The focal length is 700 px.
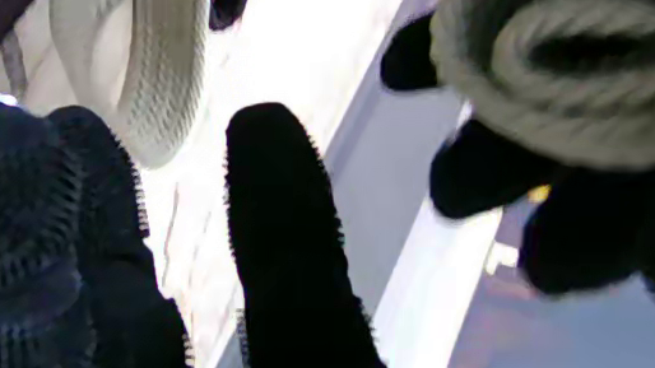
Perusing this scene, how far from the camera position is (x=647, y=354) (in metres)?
0.43

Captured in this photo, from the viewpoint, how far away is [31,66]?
21.7cm

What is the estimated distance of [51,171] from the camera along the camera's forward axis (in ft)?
0.27

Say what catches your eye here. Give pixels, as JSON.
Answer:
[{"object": "cream roll", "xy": [579, 68]}]

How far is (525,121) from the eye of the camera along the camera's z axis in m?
0.15

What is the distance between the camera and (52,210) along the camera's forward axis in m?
0.08

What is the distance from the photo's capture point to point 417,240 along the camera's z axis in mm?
506

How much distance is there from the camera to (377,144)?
565 millimetres

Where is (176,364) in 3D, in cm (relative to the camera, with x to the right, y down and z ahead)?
(-2.2, 2.7, 10.1)

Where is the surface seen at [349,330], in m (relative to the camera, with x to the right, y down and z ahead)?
(0.003, 0.024, 0.119)

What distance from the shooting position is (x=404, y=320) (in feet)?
1.55
